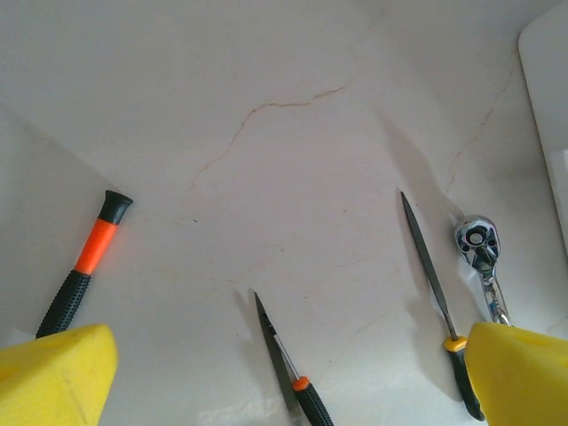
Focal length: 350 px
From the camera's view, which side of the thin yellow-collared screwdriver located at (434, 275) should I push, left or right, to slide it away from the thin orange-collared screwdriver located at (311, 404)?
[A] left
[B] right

A

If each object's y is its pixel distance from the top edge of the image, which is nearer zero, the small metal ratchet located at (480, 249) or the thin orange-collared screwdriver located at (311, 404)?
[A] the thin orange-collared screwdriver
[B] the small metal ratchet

B

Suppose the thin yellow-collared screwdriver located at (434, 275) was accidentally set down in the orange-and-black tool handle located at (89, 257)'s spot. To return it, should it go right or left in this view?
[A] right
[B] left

A

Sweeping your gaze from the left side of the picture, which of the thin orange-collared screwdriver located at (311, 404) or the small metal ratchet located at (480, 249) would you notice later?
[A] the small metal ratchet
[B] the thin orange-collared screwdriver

A

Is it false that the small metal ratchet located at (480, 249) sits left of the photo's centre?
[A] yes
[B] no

A

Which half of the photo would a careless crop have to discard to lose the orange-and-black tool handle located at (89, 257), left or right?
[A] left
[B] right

A

